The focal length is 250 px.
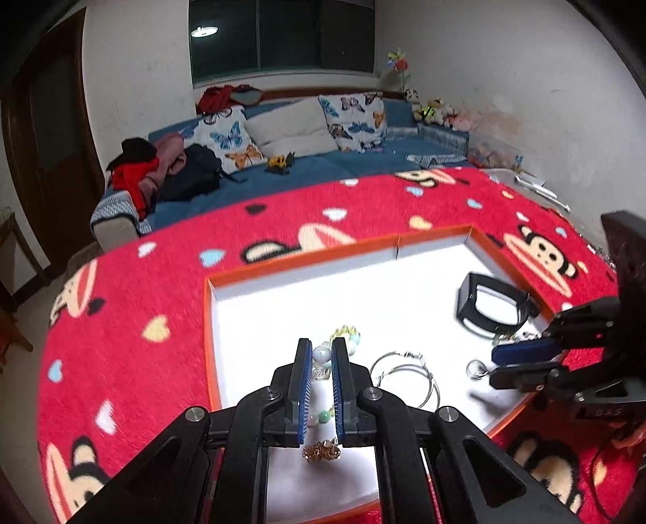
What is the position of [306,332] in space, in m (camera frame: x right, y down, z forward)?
(-0.014, 0.041, 0.191)

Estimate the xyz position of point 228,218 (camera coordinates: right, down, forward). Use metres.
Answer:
(-0.131, -0.085, 0.317)

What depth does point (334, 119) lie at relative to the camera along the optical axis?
4.949 feet

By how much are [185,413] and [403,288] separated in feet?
0.671

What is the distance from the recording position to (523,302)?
7.66 inches

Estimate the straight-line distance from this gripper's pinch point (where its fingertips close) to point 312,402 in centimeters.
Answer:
5.2

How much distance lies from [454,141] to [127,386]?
230.8 cm

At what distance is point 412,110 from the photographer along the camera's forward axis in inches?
72.69

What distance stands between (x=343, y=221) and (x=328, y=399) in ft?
0.716

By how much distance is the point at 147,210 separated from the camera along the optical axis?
938mm

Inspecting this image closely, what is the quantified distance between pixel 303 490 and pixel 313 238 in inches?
9.71

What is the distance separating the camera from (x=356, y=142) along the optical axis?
62.79 inches

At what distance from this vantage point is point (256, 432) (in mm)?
60

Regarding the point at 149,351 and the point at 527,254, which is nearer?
the point at 149,351

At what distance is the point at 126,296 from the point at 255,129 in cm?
150.8

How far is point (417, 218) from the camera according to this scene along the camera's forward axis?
319 millimetres

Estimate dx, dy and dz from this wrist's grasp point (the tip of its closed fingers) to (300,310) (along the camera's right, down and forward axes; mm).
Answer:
(-19, -10, 76)

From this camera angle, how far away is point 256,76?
63.20 inches

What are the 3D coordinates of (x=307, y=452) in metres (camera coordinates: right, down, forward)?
(-0.010, 0.107, 0.128)

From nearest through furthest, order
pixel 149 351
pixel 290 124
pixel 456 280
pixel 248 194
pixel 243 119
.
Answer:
pixel 149 351 → pixel 456 280 → pixel 248 194 → pixel 243 119 → pixel 290 124

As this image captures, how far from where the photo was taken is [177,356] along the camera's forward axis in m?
0.174

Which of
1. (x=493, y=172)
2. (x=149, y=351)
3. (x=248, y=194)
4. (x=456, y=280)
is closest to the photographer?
(x=149, y=351)

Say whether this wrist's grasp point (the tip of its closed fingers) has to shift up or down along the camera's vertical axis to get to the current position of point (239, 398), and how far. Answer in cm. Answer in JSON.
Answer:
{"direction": "down", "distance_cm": 4.7}

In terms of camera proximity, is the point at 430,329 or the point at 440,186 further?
the point at 440,186

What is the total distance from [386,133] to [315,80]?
942 mm

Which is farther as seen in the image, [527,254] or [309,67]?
[309,67]

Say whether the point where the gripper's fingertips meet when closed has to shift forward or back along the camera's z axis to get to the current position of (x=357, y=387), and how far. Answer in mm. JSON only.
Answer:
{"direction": "back", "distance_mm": 46}
